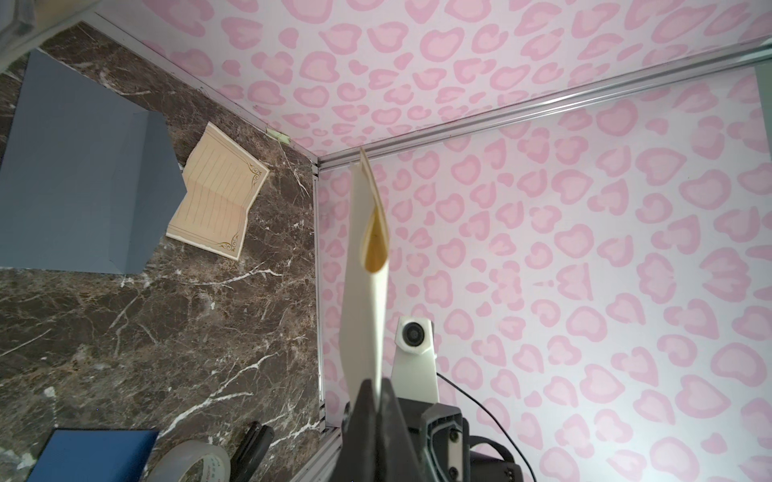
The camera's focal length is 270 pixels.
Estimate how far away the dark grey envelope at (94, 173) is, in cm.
32.0
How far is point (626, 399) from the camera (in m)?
0.534
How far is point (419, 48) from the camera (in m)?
0.455
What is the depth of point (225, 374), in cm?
45.7
